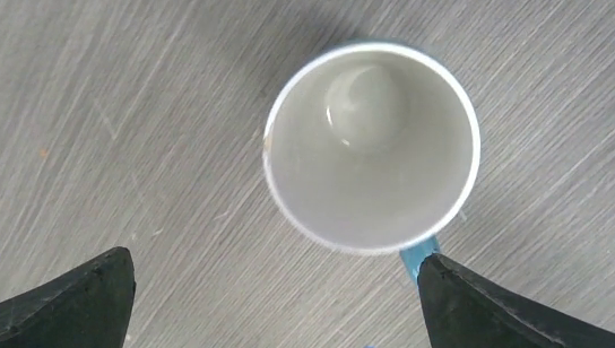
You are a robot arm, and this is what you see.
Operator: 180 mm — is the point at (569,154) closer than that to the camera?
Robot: no
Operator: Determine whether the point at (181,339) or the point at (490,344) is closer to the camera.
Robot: the point at (490,344)
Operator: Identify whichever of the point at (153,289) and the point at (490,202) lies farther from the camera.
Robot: the point at (153,289)
